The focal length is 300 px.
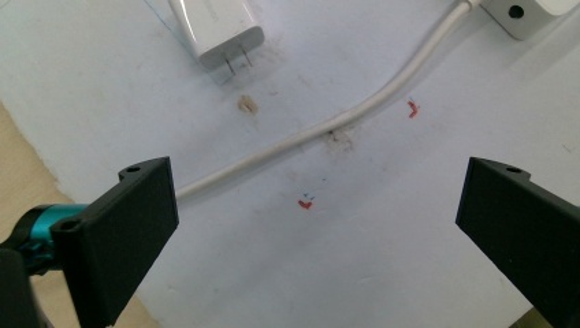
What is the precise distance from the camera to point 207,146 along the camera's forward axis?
0.21m

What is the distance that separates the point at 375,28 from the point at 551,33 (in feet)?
0.38

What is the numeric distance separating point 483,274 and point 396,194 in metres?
0.07

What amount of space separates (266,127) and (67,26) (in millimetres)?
173

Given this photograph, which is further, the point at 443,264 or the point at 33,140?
the point at 33,140

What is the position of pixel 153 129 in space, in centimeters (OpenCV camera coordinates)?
(-9.8, -2.5, 21.4)

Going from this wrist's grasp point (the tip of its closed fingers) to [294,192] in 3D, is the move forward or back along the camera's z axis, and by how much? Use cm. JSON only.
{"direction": "forward", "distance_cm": 9.1}

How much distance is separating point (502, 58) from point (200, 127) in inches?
8.38

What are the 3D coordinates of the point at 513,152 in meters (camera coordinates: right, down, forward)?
(0.148, -0.008, 0.195)

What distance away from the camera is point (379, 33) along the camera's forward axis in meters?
0.21

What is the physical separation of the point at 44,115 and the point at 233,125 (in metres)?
0.14

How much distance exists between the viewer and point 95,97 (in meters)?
0.22

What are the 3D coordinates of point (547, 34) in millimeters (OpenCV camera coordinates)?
(173, -87, 198)

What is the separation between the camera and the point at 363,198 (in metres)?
0.20

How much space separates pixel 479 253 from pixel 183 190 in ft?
0.66

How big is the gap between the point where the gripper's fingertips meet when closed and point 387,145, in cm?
10.6

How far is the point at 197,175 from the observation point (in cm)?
20.9

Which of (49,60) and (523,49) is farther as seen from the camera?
(49,60)

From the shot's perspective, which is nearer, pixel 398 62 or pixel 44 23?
pixel 398 62

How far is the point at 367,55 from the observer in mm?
206

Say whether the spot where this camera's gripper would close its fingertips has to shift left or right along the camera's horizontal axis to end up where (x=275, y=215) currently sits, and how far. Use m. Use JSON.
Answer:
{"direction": "left", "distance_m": 0.020}

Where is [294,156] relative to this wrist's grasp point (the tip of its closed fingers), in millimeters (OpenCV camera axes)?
(-7, -7, 93)

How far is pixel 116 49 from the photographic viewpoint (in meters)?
0.22

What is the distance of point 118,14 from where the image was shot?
222 mm

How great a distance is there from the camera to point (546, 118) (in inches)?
7.66
